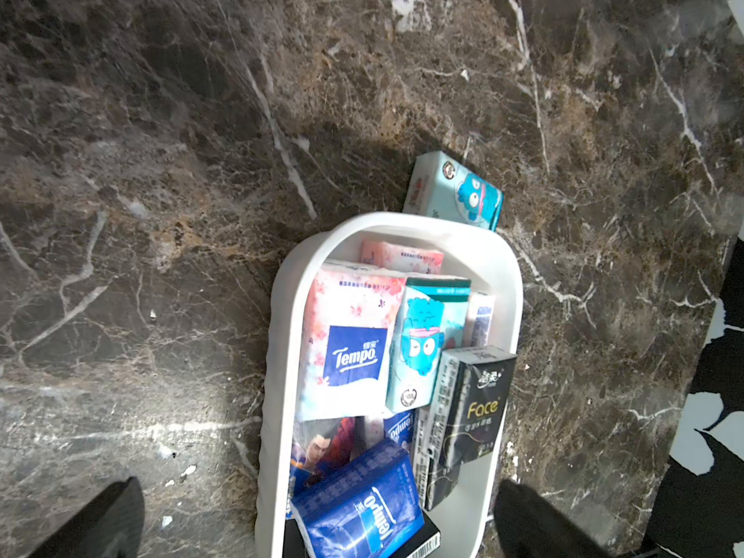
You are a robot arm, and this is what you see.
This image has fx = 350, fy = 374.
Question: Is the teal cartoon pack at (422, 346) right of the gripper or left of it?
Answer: Right

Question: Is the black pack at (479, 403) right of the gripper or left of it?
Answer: Right

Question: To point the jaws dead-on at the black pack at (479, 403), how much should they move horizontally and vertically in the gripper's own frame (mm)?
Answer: 88 mm right / 52 mm down

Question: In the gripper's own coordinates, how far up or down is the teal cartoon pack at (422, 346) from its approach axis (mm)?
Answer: 20 mm down

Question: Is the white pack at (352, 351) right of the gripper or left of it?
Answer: Right

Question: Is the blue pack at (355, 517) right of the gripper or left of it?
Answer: Right

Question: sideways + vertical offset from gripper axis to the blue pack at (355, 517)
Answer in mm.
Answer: 16 mm right / 101 mm down

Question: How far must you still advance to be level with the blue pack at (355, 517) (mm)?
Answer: About 61 mm

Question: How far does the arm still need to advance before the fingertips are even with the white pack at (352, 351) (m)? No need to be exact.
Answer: About 0.08 m

